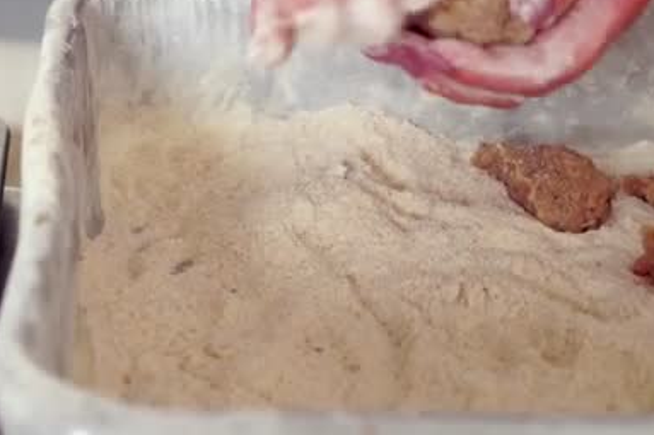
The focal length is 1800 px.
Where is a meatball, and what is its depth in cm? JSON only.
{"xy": [550, 183], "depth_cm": 71.0}
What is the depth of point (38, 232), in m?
0.568
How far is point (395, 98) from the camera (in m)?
0.774
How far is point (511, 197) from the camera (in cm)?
72.8
